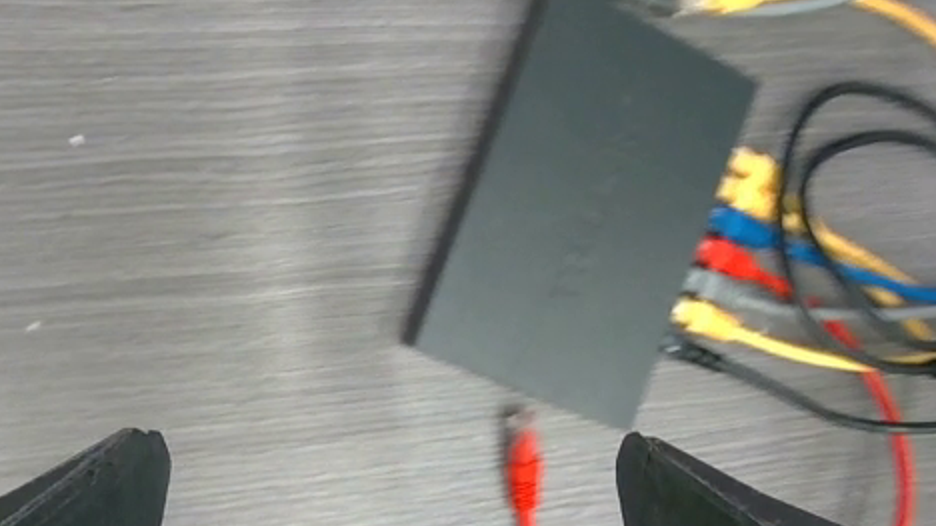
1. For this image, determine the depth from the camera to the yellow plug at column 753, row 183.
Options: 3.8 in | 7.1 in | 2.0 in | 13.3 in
13.3 in
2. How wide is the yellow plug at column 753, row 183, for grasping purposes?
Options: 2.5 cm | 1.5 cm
2.5 cm
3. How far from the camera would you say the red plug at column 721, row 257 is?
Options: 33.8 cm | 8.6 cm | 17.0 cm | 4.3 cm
33.8 cm
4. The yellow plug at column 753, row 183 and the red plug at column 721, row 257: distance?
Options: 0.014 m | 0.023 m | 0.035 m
0.035 m
